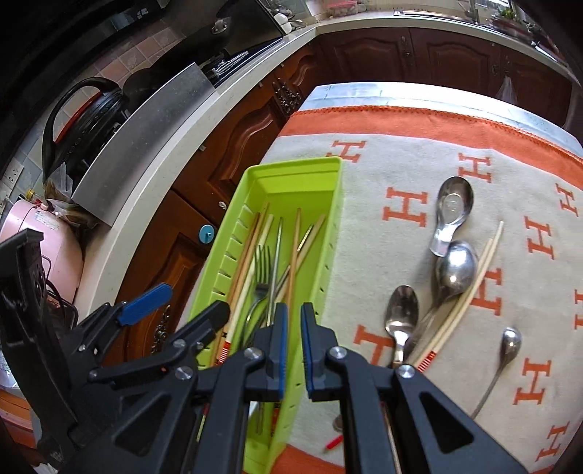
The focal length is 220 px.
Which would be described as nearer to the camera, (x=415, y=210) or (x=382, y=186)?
(x=415, y=210)

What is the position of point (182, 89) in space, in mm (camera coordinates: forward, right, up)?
(302, -212, 309)

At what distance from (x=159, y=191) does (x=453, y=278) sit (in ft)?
1.24

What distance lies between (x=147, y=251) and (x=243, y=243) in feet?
0.61

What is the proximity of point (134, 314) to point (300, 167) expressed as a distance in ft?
0.72

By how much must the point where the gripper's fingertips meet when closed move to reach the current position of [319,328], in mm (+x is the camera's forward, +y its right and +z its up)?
(-32, 11, 1)

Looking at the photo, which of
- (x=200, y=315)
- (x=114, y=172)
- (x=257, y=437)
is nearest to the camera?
(x=200, y=315)

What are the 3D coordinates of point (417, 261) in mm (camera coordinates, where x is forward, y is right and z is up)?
(180, 113, -10)

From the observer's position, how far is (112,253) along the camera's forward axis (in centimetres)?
23.3

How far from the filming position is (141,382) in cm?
7.6

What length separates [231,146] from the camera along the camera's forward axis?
419 mm

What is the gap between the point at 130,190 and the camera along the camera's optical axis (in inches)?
11.16

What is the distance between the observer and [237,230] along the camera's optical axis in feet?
0.80

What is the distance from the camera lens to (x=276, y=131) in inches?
20.69

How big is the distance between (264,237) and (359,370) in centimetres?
19.8

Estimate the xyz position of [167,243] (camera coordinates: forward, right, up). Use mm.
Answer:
(337, -215, 13)

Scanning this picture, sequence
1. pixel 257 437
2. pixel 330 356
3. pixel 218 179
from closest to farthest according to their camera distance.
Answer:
pixel 330 356 → pixel 257 437 → pixel 218 179

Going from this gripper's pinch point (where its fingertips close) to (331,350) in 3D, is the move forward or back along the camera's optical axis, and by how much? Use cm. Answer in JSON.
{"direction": "back", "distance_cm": 5.0}

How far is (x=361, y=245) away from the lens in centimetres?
20.8

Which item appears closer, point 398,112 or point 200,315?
point 200,315

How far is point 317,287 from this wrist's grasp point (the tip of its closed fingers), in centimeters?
3.8

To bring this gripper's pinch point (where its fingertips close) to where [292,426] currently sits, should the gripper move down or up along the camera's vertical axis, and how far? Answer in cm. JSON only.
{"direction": "down", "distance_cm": 11.8}

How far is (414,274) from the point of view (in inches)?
6.94

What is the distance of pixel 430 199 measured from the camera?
0.649ft

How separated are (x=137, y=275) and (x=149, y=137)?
23.4 cm

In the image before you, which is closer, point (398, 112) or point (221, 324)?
point (221, 324)

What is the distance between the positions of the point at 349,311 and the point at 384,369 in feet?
0.38
